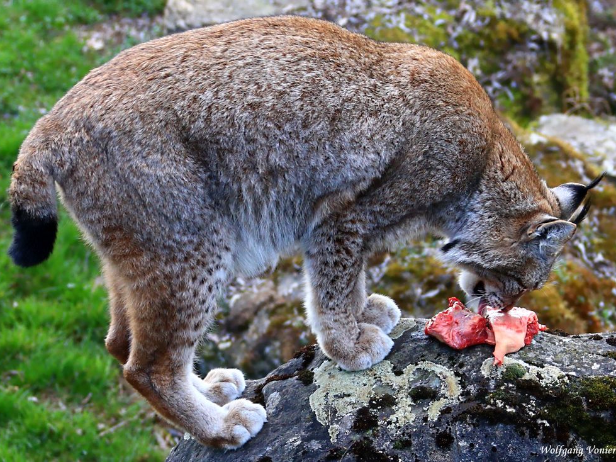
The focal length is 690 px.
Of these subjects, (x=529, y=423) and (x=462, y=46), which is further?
(x=462, y=46)

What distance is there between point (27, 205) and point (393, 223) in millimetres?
2154

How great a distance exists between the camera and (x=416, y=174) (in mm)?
4236

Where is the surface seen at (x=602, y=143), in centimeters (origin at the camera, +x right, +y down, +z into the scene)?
(356, -106, 833)

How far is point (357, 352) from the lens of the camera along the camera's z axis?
13.3 ft

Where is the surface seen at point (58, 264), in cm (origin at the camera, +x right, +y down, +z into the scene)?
(-255, 34, 705)

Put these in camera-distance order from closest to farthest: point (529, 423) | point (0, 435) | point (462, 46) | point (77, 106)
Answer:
point (529, 423) → point (77, 106) → point (0, 435) → point (462, 46)

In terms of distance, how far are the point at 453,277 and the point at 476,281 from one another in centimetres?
173

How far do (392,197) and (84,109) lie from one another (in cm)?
188

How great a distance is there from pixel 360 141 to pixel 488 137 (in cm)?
85

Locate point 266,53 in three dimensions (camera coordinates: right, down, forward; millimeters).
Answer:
(-253, -1080, 4199)

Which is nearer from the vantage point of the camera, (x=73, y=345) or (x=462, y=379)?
(x=462, y=379)

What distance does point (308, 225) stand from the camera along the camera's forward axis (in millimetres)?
4391

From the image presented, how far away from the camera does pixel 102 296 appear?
22.8 ft

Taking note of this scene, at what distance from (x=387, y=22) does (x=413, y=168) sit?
5.13 m

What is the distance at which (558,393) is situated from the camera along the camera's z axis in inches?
136

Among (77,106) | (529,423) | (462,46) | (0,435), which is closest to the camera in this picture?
(529,423)

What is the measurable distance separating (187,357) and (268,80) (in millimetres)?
1717

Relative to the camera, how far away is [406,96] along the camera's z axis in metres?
4.31

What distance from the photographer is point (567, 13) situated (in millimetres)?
9725

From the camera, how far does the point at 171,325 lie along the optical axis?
3.92m

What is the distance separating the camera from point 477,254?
4.40m

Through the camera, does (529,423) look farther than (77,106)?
No
